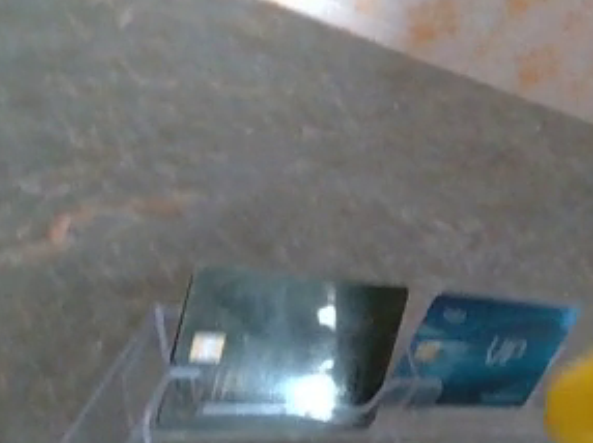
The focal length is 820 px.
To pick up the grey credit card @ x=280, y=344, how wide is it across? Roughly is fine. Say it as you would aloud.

Forty-eight millimetres

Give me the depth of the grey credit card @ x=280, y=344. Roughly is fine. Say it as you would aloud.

Two hundred seventy-two millimetres

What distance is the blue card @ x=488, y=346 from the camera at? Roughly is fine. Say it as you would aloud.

Three hundred thirty-three millimetres

